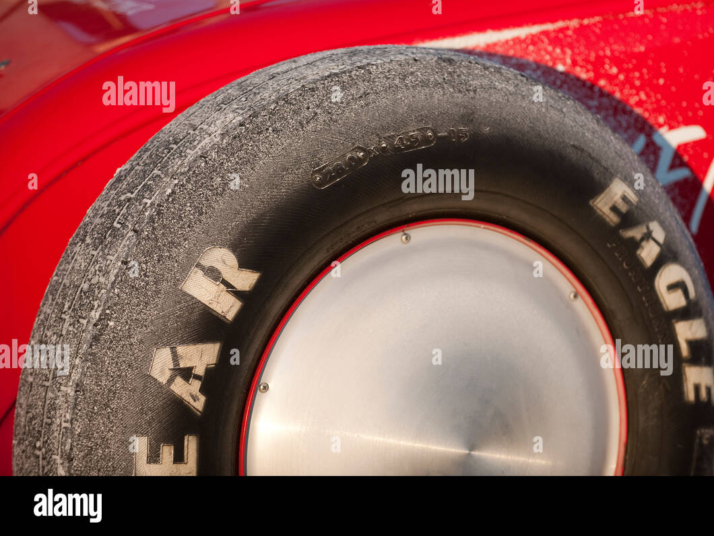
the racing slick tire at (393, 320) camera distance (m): 1.21
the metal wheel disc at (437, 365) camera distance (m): 1.22
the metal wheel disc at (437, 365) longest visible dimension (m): 0.37
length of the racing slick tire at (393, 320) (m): 0.67
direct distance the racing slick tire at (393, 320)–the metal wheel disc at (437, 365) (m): 0.07
